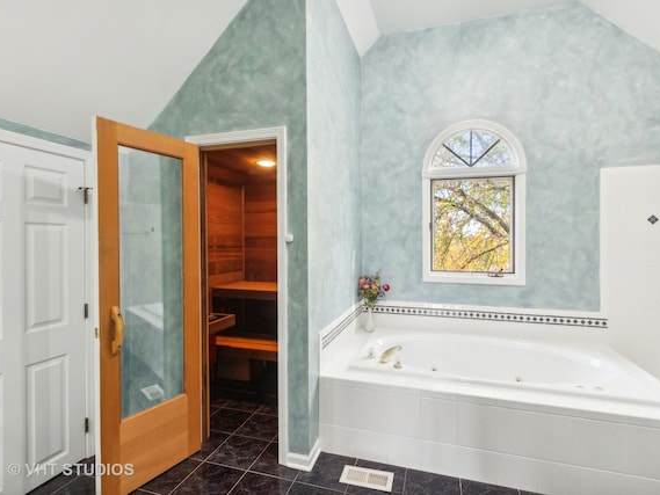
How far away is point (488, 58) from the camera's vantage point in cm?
288

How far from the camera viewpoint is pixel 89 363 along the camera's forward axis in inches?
84.2

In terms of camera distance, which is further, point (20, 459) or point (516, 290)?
point (516, 290)

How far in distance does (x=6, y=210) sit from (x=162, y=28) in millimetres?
1284

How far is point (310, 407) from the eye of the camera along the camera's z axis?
207 centimetres

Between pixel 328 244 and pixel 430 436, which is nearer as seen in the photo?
pixel 430 436

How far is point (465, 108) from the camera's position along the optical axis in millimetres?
2940

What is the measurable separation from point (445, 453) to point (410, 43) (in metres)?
3.24

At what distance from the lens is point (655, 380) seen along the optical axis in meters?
2.07

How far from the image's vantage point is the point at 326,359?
233 cm

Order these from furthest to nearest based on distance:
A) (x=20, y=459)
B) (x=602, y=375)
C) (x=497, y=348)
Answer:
(x=497, y=348) → (x=602, y=375) → (x=20, y=459)

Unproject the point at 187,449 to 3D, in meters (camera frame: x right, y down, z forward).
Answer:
(-0.88, 1.25, 2.15)

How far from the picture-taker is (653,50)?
2.51 meters

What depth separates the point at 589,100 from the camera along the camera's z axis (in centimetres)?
266

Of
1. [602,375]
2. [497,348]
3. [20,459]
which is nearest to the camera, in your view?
[20,459]

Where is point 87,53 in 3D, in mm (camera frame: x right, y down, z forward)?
(-1275, -1022, 1842)

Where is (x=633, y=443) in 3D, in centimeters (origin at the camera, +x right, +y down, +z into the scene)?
(154, 99, 168)

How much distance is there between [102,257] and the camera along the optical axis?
169 cm

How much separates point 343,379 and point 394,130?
2207 millimetres

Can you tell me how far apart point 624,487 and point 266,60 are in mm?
3033

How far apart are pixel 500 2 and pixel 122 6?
2736 mm

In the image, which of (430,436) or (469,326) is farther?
(469,326)

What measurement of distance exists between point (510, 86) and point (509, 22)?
544mm
